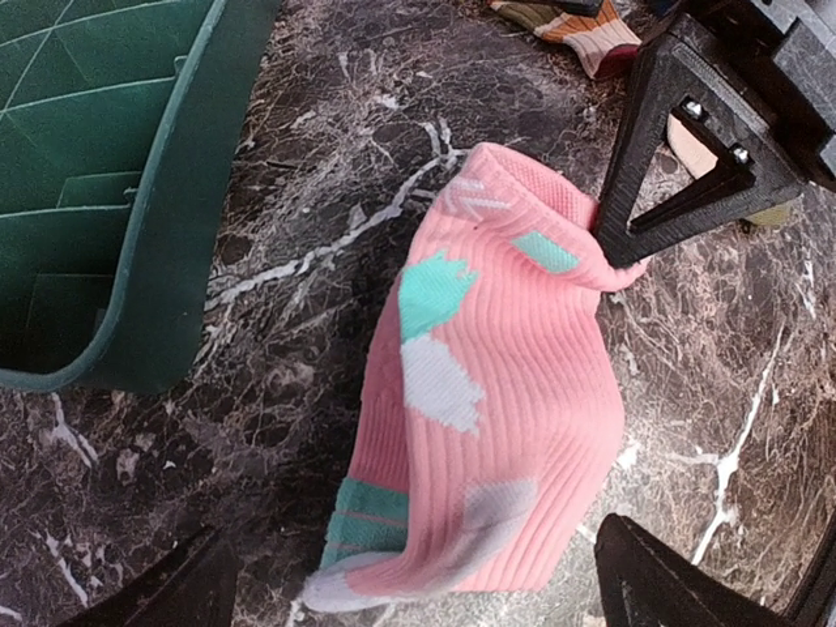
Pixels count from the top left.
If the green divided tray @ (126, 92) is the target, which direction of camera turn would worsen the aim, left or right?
right
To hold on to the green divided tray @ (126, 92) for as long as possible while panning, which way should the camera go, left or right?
left
